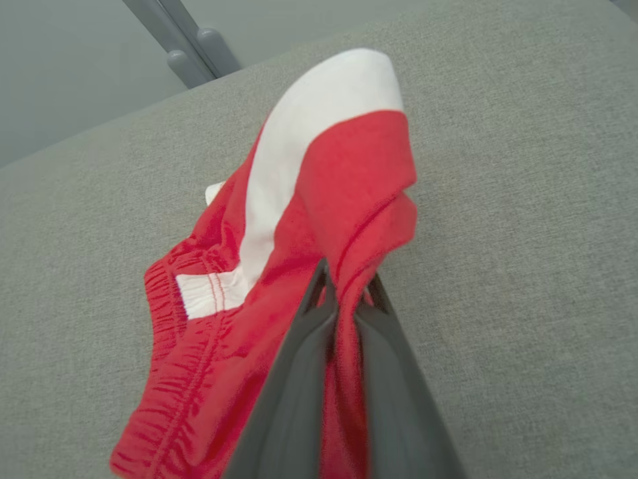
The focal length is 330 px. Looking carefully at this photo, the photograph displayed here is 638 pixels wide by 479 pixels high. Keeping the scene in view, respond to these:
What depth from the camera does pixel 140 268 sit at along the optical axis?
0.185m

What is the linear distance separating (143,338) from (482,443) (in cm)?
16.8

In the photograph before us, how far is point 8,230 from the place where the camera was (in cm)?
21.8

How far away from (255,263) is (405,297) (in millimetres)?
76

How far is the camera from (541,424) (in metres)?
0.130

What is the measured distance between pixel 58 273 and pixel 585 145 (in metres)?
0.308

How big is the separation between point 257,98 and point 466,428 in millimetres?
214

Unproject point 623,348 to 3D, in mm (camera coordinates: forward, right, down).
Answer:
(132, 132, 48)

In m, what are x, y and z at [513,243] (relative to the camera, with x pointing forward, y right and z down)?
(0.157, 0.097, 0.002)

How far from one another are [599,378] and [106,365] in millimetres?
234

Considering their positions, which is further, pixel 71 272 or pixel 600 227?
pixel 71 272

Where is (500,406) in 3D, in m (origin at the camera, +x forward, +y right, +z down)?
(0.136, 0.078, 0.072)

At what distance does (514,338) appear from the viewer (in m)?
0.145

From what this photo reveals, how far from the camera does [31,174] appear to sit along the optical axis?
23.4cm

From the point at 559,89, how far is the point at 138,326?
0.271 m

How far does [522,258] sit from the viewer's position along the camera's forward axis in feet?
0.505

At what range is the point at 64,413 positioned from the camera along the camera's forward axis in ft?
0.553

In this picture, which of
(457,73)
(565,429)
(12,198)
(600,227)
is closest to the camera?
(565,429)

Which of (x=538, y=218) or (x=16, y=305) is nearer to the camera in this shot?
(x=538, y=218)

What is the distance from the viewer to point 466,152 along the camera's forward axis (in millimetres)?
176

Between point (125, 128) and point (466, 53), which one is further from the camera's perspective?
point (125, 128)

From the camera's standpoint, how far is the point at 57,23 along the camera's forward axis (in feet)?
1.495

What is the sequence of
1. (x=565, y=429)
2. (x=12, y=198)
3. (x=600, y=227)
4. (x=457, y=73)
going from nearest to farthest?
(x=565, y=429) < (x=600, y=227) < (x=457, y=73) < (x=12, y=198)
